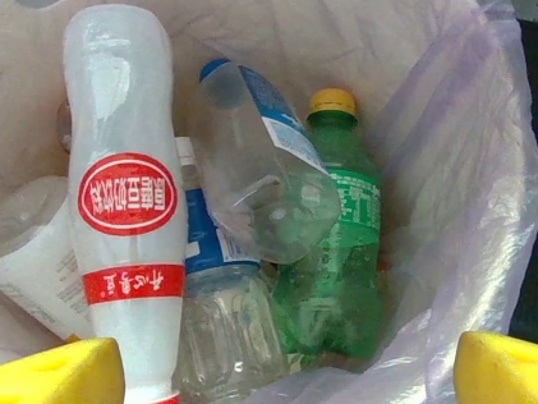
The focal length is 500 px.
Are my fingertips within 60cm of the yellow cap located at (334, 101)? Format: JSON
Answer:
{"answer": true}
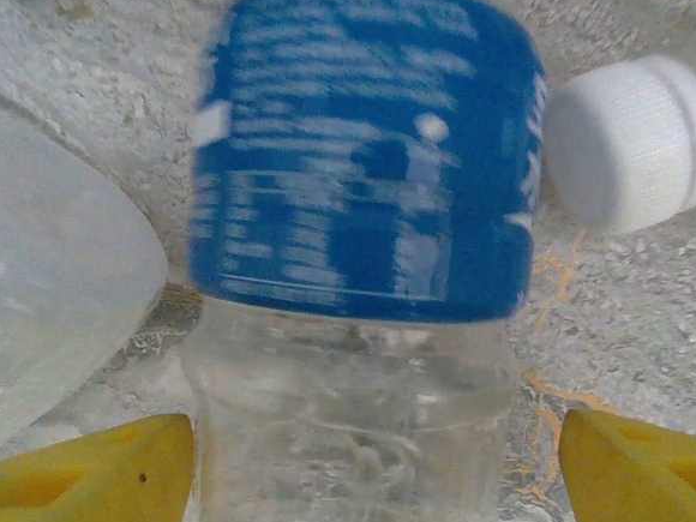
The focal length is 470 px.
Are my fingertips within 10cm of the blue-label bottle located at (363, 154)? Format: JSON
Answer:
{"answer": true}
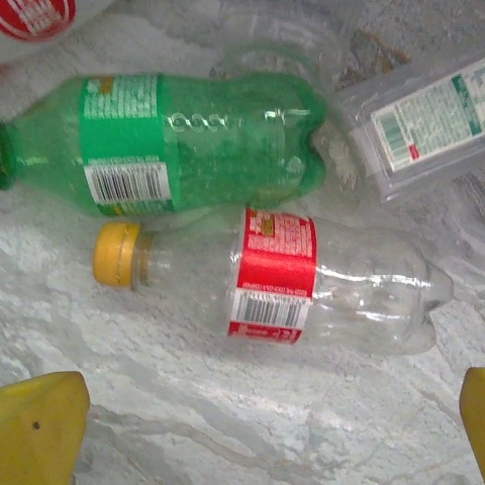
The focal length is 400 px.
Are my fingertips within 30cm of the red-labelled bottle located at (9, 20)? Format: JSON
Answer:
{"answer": true}
